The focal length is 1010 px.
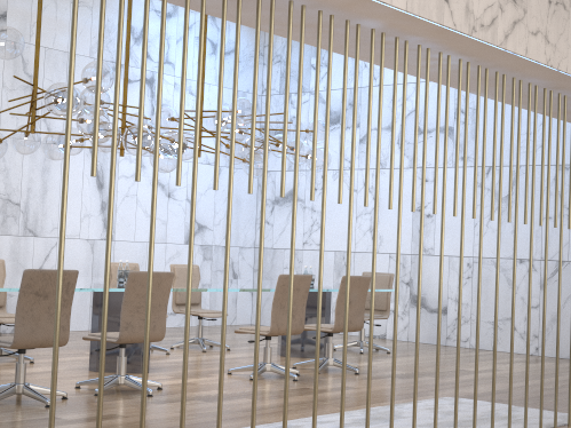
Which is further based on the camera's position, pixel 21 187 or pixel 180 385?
pixel 21 187

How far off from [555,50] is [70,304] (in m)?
3.93

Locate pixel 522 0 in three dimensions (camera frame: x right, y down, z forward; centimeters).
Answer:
(149, -134, 639)

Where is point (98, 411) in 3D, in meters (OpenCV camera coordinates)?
(-0.76, 0.80, 4.13)

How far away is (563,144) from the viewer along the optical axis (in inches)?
296

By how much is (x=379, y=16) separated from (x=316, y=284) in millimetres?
6838

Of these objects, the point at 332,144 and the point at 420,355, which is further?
the point at 332,144

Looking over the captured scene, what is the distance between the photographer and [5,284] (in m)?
8.16

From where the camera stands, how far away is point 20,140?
9360 mm

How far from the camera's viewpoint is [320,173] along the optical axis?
51.8 feet

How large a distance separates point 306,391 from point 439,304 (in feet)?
9.56

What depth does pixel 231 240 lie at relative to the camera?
1614 cm

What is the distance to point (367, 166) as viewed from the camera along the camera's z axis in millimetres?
5574

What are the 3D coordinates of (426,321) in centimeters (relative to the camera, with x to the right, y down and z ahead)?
(199, 151, 1444)

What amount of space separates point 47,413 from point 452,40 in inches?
147

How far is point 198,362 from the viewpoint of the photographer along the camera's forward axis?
35.1ft

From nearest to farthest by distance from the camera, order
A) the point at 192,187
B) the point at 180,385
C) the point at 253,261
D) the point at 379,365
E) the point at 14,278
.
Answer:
1. the point at 192,187
2. the point at 180,385
3. the point at 14,278
4. the point at 379,365
5. the point at 253,261

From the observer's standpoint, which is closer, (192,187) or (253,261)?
(192,187)

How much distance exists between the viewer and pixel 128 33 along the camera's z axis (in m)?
9.78

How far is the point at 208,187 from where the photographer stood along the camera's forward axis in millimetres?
15722

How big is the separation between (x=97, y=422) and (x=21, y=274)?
9314 millimetres

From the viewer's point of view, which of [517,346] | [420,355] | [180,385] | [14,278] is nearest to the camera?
[180,385]

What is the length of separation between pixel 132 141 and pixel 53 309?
2119 mm
